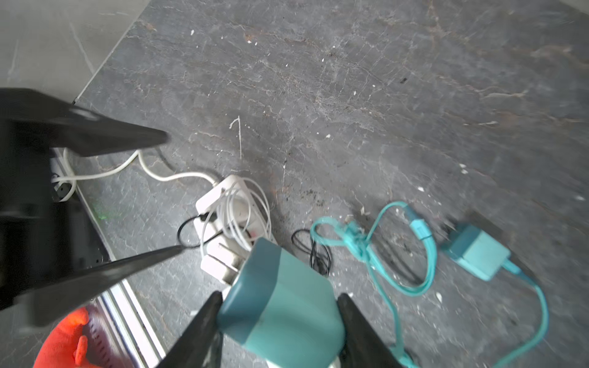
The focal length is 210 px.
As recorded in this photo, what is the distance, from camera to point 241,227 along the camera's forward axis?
0.252 metres

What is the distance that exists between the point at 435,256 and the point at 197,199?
13.90 inches

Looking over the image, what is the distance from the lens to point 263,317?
0.074 metres

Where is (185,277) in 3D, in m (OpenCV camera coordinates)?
(-0.160, 0.146, 0.344)

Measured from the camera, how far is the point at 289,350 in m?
0.074

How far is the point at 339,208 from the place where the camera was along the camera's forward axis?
0.290 meters

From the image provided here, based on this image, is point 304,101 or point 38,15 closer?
point 304,101

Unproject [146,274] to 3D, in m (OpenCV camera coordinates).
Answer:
(-0.239, 0.150, 0.367)

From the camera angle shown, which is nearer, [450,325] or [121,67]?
[450,325]

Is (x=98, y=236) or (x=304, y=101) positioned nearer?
(x=304, y=101)

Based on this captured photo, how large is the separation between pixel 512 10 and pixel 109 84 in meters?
0.691

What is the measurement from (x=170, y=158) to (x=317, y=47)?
31.1 cm

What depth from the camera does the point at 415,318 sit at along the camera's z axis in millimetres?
252

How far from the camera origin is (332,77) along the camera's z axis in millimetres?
313

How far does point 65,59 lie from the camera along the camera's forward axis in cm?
48.1

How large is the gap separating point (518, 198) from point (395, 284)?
16.8 centimetres

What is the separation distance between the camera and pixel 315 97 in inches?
12.49
